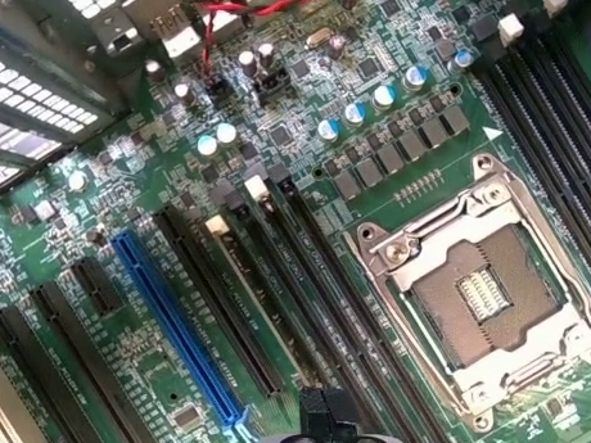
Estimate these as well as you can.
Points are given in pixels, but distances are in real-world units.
measured distance the point at x=520, y=13 to the point at x=323, y=104: 0.088 m
the point at x=171, y=141 z-depth: 0.216 m
est. distance the point at x=522, y=60 to the point at x=82, y=419: 0.240 m
nearer to lens (the point at x=82, y=419 / the point at x=41, y=91): the point at x=41, y=91
spatial distance the point at x=537, y=397 to the point at x=41, y=91: 0.222 m
